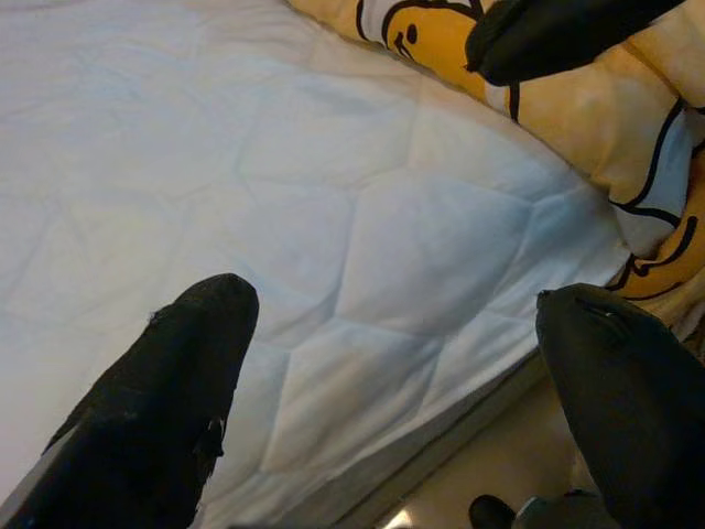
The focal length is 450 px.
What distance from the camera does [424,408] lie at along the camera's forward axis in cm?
33.6

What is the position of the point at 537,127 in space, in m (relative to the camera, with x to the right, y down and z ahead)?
(0.117, -0.090, 0.291)

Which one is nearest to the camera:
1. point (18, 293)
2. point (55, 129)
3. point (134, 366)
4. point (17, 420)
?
point (134, 366)

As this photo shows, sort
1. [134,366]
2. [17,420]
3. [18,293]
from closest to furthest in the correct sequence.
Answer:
[134,366]
[17,420]
[18,293]

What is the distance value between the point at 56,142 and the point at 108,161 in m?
0.068

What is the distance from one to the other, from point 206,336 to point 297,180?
0.826ft

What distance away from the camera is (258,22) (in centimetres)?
40.3

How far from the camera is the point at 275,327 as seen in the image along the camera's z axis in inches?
11.33

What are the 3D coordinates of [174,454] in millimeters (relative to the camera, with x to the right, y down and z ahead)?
(-26, 27, 65)

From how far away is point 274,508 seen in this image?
30.2 centimetres

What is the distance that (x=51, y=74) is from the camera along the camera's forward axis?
1.451 feet

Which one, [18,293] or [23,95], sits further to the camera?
[23,95]

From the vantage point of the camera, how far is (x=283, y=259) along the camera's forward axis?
0.976ft

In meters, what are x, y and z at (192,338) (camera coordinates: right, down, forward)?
(-0.026, 0.012, 0.073)

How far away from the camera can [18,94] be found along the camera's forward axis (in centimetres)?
43.8

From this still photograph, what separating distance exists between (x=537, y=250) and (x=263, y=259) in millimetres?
189

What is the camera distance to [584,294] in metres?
0.087

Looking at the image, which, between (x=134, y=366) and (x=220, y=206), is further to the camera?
(x=220, y=206)

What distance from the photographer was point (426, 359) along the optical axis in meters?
0.326

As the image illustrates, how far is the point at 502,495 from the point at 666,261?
581mm

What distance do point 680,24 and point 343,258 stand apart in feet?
0.812

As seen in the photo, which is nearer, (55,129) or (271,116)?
(271,116)
